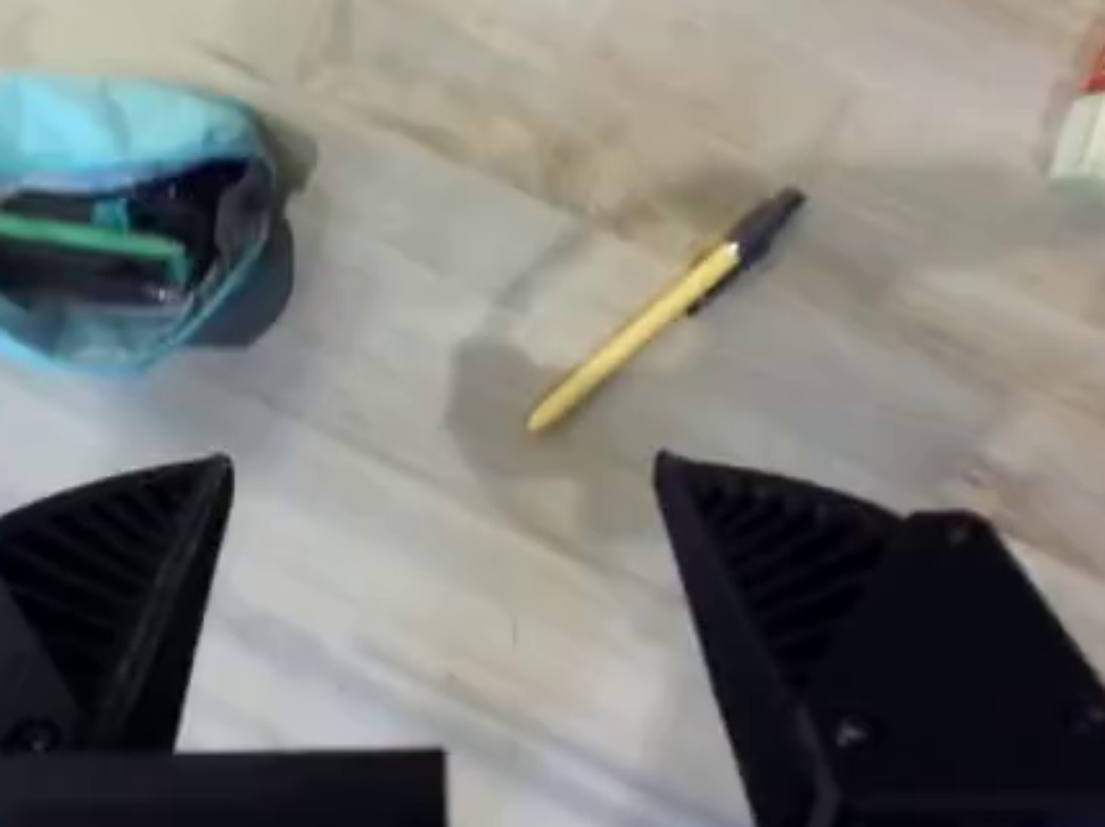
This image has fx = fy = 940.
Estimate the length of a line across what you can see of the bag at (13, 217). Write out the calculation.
Actual size ≈ 10.6 cm
Edge pixels: (8, 345), (19, 75)
Apparent size = √((19 − 8)² + (345 − 75)²) = 270 px
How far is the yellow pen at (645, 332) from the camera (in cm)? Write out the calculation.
Actual size ≈ 14.5 cm
Edge pixels: (535, 431), (800, 193)
Apparent size = √((800 − 535)² + (431 − 193)²) = 356 px
Depth = focal length × actual size ÷ apparent size = 940 × 14.5 ÷ 356 = 38.3 cm
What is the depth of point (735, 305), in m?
0.40
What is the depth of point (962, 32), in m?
0.37
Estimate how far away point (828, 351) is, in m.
0.39
